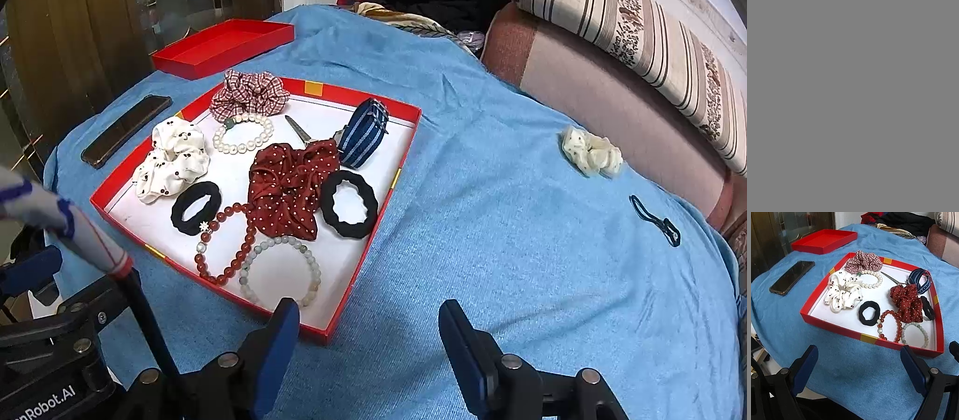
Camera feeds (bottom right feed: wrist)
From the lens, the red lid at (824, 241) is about 47.2 cm away.
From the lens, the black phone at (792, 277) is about 29.4 cm away.
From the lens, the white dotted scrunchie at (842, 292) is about 21.4 cm away.
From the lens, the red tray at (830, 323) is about 18.4 cm away.
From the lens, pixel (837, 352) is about 18.5 cm away.
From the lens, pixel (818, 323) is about 19.7 cm away.
